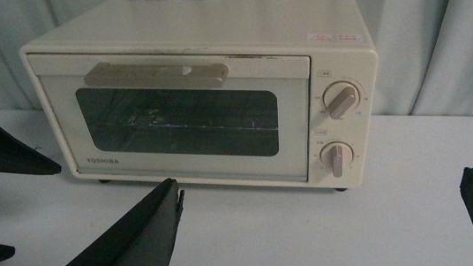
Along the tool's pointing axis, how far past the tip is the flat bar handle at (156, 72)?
223 millimeters
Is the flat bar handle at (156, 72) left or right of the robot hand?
left
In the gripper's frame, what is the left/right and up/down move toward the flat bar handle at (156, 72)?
left 122 millimeters, then down 72 millimeters
